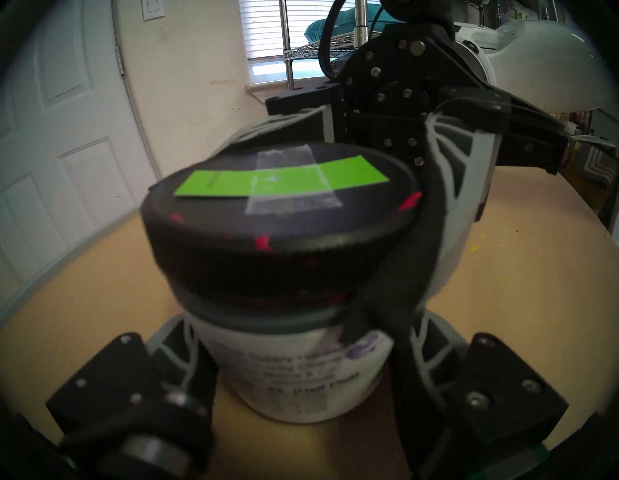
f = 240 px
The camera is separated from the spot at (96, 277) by 14.9 centimetres.
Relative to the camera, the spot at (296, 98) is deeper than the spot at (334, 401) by 4.0 centimetres.
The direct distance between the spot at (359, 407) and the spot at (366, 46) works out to 16.5 centimetres.
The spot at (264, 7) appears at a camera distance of 72.5 centimetres.
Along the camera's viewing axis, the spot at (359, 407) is 8.4 centimetres out.
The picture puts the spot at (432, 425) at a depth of 5.1 centimetres.
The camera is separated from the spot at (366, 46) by 10.7 centimetres.
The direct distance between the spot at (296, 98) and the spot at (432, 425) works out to 13.6 centimetres.
